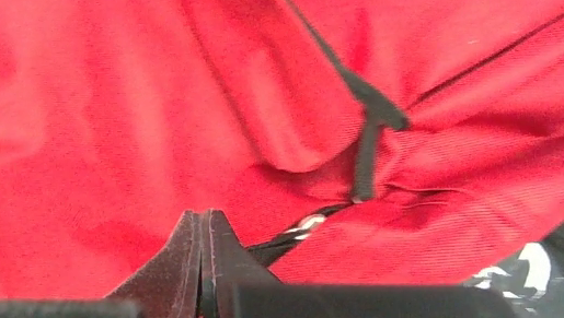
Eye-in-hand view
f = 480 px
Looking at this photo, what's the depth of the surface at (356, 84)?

19.6 centimetres

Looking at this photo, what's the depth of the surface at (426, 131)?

21.9 centimetres

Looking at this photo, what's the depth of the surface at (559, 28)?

21.0 centimetres

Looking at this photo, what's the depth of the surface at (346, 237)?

22.6 centimetres

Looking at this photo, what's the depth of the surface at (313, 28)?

19.5 centimetres

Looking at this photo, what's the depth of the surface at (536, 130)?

22.0 centimetres

